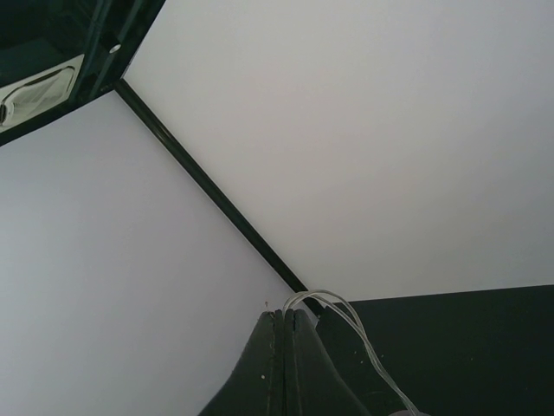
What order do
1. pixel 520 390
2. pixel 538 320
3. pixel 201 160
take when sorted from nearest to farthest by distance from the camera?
pixel 520 390 → pixel 538 320 → pixel 201 160

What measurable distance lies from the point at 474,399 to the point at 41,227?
3.063 feet

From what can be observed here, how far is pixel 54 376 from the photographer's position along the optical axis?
681 millimetres

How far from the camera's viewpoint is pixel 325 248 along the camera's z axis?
969 mm

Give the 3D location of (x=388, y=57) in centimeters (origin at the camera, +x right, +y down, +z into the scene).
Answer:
(19.1, -25.1, 55.9)

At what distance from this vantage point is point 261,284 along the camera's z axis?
42.58 inches

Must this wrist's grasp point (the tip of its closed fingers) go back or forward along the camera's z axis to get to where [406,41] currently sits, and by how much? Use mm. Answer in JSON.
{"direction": "forward", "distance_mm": 435}

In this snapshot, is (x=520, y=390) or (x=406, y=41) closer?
(x=406, y=41)

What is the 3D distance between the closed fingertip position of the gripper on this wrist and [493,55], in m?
0.572

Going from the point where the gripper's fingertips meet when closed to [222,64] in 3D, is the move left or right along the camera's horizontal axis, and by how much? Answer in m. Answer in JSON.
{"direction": "left", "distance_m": 0.113}

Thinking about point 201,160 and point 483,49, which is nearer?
point 483,49

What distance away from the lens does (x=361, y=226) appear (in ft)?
2.782

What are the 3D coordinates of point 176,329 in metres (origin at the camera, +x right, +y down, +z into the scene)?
(-0.251, 0.310, 0.869)

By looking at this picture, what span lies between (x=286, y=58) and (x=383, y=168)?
0.966 ft

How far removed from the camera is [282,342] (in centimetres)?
7.3

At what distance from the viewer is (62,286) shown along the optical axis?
28.49 inches

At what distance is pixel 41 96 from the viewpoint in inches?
124.80

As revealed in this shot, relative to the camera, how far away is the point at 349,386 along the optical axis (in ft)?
2.743

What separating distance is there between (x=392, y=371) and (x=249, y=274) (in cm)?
48.1

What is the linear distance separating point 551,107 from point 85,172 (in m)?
0.923

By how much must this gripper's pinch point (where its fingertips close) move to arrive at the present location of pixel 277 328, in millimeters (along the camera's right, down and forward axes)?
(-2, -6, -18)

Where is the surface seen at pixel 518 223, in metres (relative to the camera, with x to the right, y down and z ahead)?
(0.472, 0.027, 0.645)

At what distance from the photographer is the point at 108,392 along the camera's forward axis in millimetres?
738

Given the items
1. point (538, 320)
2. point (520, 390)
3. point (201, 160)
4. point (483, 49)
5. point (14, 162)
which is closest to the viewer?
point (483, 49)

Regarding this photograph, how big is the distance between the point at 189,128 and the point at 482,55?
2.211 feet

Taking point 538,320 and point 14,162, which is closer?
point 538,320

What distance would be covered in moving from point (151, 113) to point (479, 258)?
35.26 inches
